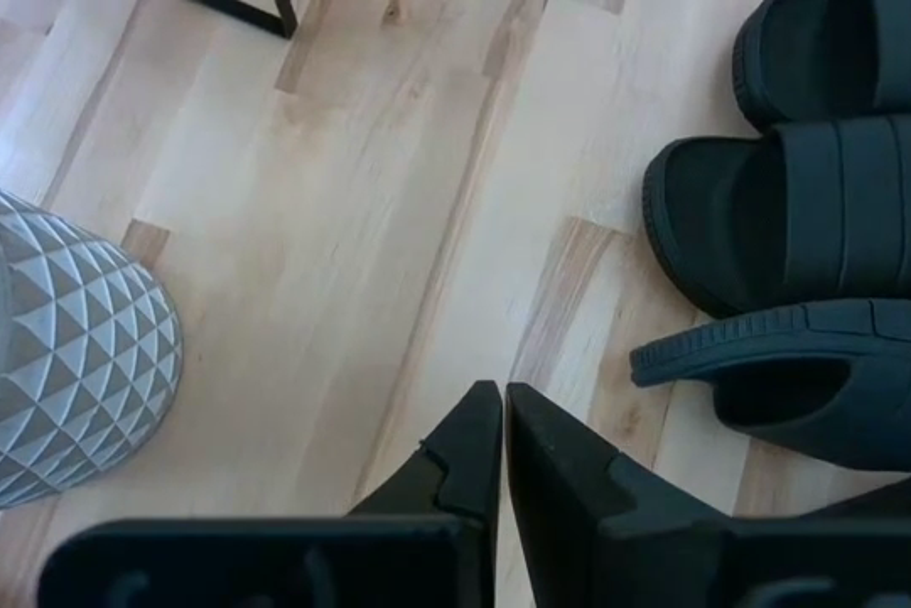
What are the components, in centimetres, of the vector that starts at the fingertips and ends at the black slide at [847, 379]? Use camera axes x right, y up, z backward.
(13.6, -0.6, -9.1)
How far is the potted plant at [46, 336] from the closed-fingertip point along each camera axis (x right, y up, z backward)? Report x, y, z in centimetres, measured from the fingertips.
(-14.2, 1.1, -6.6)
